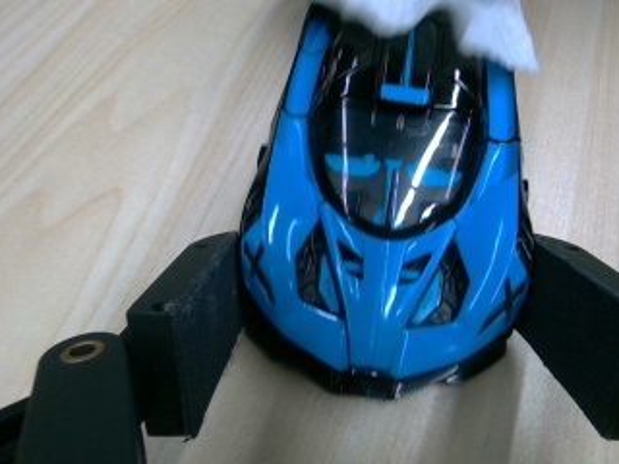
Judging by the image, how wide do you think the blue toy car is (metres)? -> 0.056
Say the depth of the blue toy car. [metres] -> 0.081
